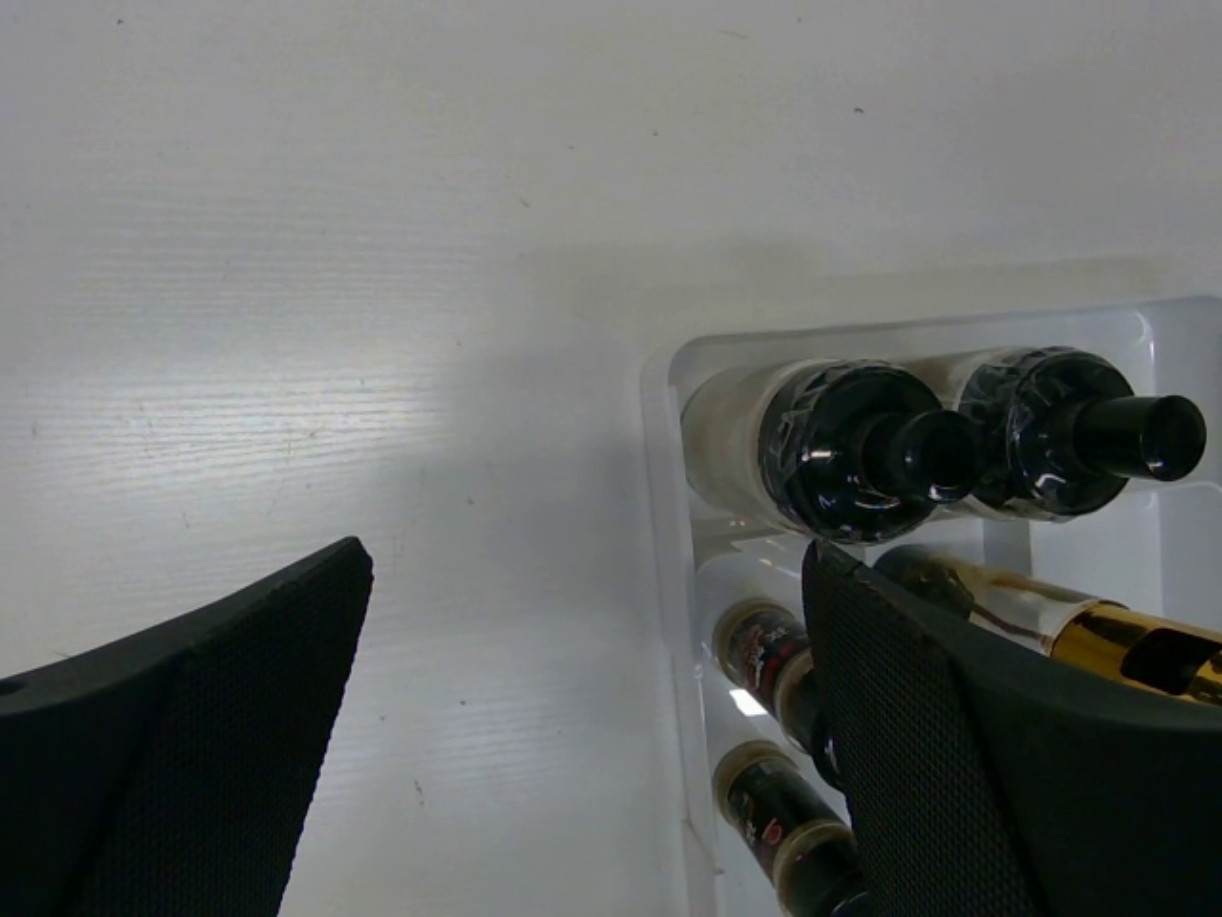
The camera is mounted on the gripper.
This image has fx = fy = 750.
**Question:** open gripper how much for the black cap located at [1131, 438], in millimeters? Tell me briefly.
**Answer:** 23 millimeters, roughly.

